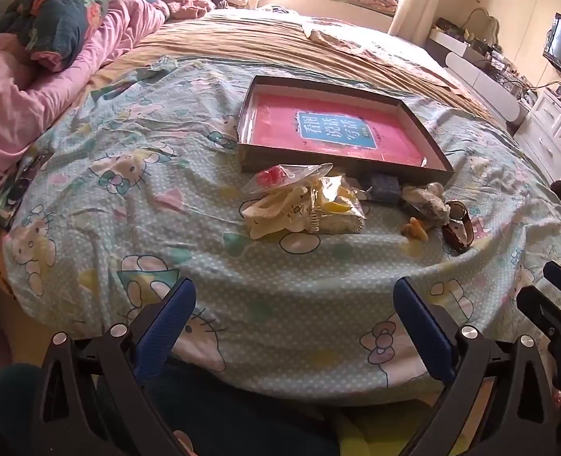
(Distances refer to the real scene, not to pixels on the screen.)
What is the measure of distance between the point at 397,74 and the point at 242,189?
28.32 inches

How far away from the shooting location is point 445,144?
15.24 inches

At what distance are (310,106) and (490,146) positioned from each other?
1.696ft

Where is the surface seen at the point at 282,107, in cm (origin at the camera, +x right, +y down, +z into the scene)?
(0.2, -20.4, 37.8)

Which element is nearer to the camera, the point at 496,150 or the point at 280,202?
the point at 280,202

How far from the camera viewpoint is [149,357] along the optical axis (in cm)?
6.6

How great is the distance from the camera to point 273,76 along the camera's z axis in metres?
0.379

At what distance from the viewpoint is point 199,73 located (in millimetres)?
449

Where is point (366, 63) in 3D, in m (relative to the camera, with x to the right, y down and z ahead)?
(0.272, -0.526, 0.612)

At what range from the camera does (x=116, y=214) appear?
221mm

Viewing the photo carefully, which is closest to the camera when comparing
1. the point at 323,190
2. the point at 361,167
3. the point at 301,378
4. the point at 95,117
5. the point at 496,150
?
the point at 301,378

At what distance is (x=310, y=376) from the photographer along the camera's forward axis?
0.592ft

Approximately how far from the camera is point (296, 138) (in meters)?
0.326

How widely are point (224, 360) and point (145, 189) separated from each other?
195 millimetres

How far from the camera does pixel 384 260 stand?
8.97 inches

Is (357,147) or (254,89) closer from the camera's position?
(357,147)

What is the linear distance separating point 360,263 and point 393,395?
0.447ft
